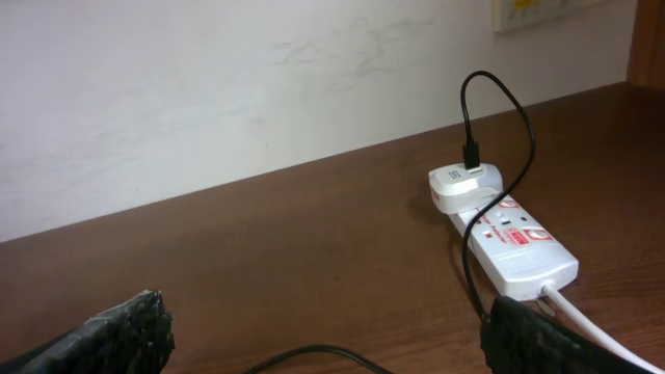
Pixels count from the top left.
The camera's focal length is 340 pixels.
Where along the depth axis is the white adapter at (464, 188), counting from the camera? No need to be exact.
The camera is 34 centimeters from the white adapter at (464, 188).
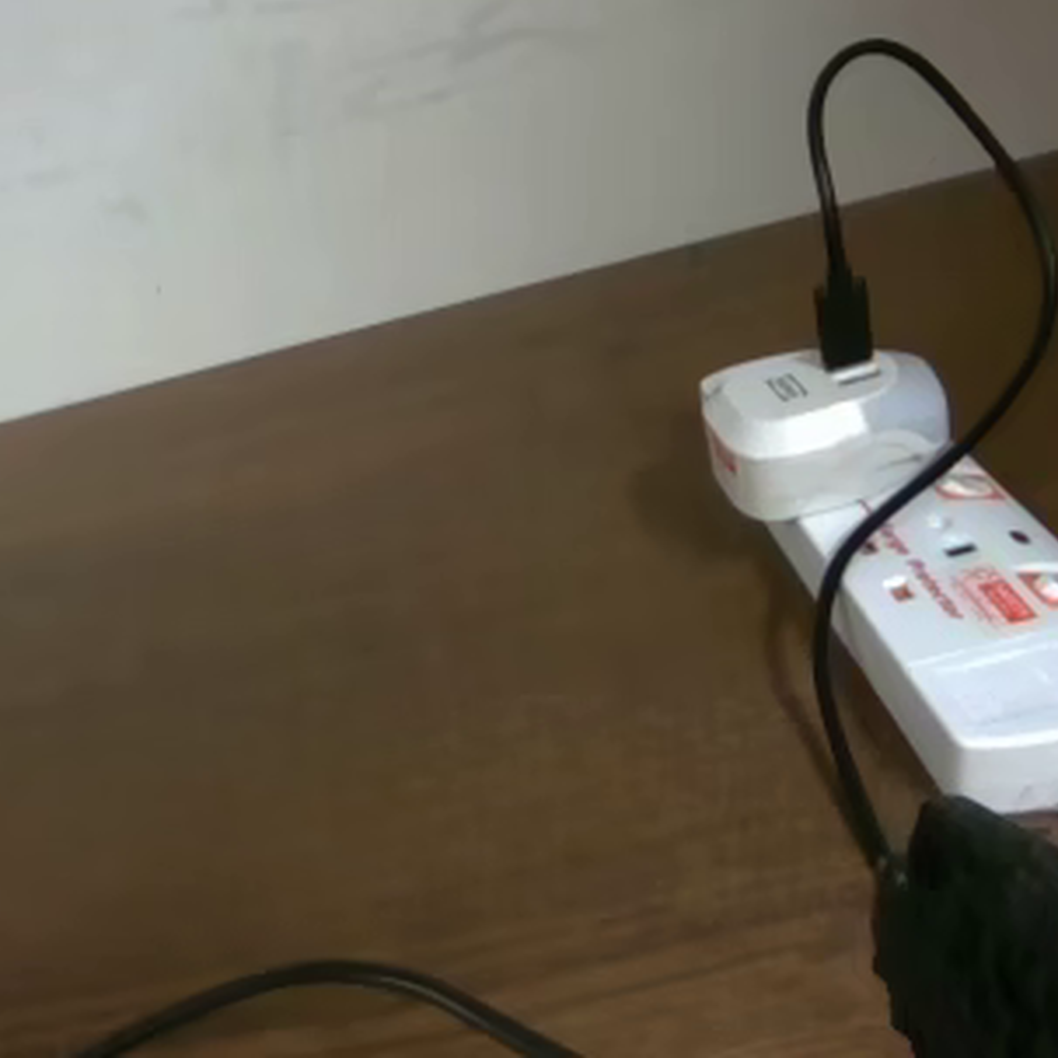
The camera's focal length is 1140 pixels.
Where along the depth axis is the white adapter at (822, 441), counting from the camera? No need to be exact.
The camera is 34 centimeters from the white adapter at (822, 441).
